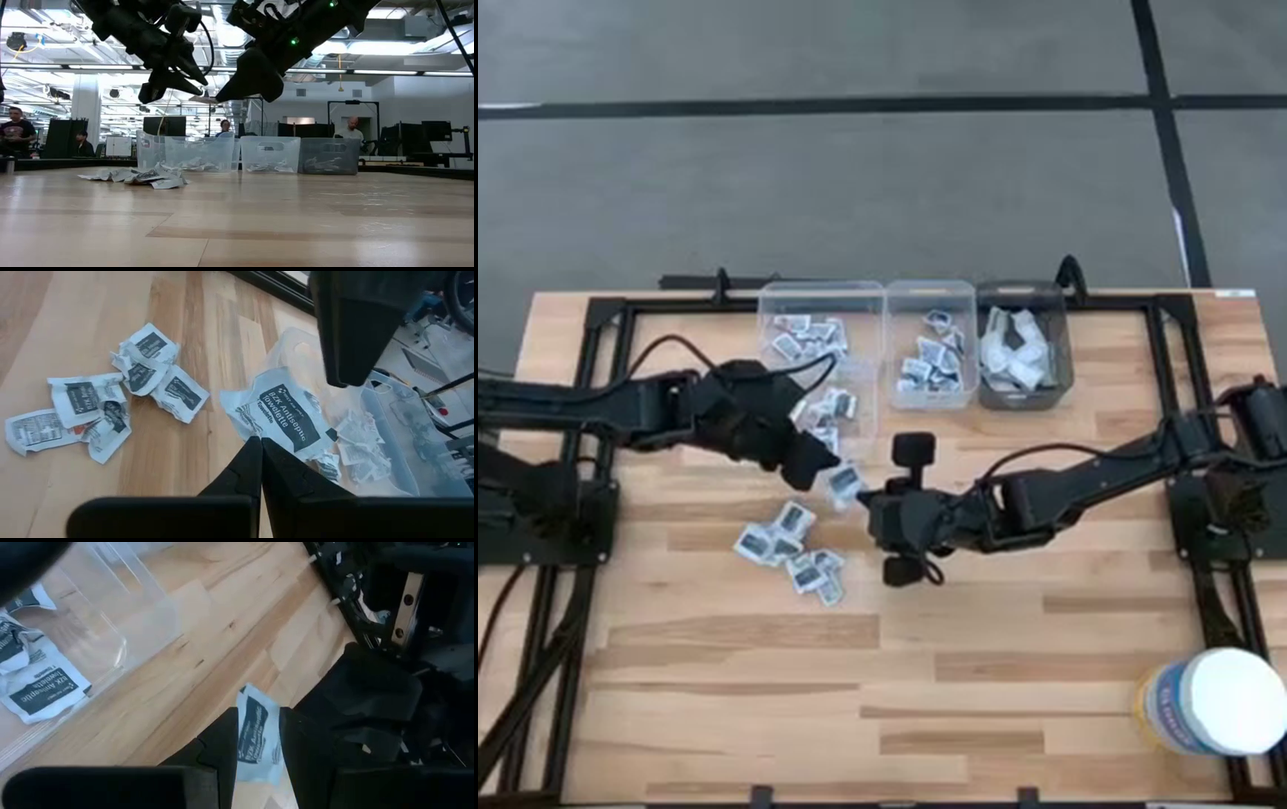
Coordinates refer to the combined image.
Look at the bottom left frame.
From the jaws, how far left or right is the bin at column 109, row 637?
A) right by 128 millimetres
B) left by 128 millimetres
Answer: B)
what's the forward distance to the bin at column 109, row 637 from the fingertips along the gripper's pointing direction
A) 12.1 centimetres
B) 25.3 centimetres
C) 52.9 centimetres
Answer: A)
